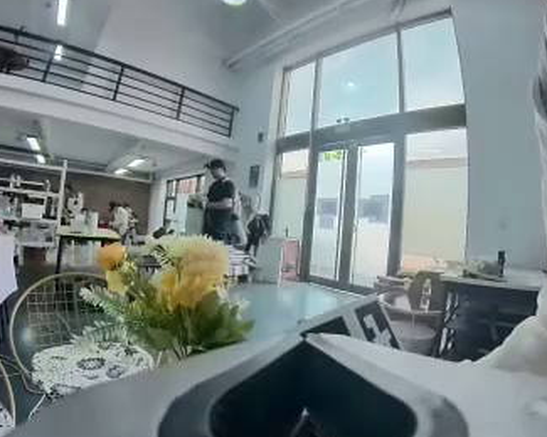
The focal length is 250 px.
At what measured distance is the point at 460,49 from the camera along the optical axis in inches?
95.73

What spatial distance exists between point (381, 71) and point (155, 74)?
426.7 cm

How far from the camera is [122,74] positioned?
4010mm

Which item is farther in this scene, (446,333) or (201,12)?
(201,12)

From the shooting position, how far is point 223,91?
5.53 metres

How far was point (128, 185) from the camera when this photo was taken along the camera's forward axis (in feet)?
27.59

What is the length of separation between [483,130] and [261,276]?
389.7cm

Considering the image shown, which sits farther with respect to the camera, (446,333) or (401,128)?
(401,128)

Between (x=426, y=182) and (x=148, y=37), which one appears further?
(x=148, y=37)

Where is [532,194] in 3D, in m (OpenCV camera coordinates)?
(2.797, -0.244, 1.950)

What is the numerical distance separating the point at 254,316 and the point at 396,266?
7.100 feet

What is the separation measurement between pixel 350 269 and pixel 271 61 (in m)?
4.54

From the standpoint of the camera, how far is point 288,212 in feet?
15.83

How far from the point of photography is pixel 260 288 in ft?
12.43

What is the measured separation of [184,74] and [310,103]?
2.82 meters

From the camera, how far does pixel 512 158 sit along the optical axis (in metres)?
2.10

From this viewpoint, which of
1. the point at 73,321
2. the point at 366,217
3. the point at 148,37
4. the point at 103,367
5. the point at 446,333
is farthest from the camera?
the point at 148,37

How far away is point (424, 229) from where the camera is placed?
10.253ft

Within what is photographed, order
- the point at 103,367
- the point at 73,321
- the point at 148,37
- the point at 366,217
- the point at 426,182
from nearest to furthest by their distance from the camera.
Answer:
1. the point at 103,367
2. the point at 73,321
3. the point at 426,182
4. the point at 366,217
5. the point at 148,37

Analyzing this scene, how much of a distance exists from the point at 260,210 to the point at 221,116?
2550mm

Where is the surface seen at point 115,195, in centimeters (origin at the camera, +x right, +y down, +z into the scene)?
(-549.8, -75.0, 816.1)

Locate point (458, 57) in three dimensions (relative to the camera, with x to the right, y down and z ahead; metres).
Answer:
(2.581, -2.290, 2.660)

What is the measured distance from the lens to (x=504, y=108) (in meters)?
2.12
